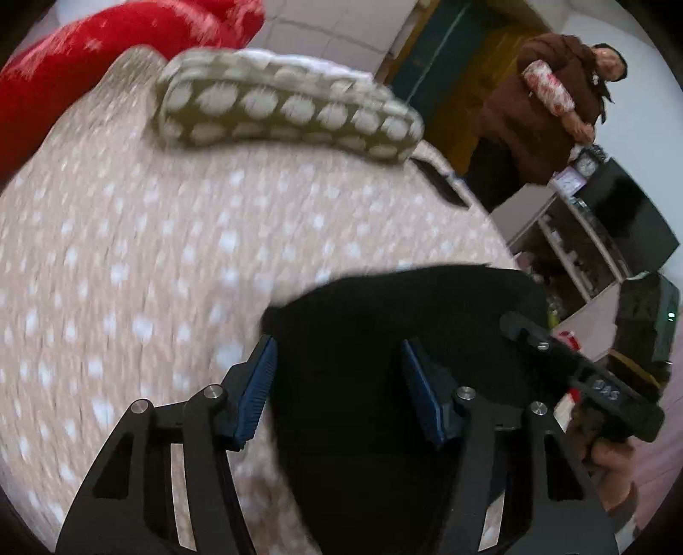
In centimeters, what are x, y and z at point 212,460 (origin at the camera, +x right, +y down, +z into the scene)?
(-3.0, 4.4, 4.7)

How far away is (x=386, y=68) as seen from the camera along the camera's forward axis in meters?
2.00

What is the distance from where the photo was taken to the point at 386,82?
2.16 meters

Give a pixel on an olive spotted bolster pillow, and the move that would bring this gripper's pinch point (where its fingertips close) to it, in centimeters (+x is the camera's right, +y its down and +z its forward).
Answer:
(281,111), offset (-6.7, -23.6, 13.5)

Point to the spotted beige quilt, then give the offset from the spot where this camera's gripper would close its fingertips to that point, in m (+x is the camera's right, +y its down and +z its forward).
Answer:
(127,255), offset (-0.162, -0.053, 0.025)

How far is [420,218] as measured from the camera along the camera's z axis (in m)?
0.34

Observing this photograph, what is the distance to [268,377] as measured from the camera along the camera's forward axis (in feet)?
0.33

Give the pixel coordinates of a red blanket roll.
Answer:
(86,64)

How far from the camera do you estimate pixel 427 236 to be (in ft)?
1.05

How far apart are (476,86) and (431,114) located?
0.82 m

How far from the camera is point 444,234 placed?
34.2 cm

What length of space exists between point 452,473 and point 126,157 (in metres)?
0.38

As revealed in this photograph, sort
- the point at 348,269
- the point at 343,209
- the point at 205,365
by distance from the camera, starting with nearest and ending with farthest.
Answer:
the point at 205,365 < the point at 348,269 < the point at 343,209

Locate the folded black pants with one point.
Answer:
[384, 324]

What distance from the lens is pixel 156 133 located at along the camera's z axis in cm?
23.1

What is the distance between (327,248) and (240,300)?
0.319 feet

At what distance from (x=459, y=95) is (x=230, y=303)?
337.7 cm

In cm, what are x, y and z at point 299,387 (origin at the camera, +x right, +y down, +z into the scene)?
(-2.1, 5.7, 13.1)

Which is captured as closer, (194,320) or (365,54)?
(194,320)

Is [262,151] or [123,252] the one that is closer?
[123,252]

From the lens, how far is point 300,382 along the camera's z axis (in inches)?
5.22
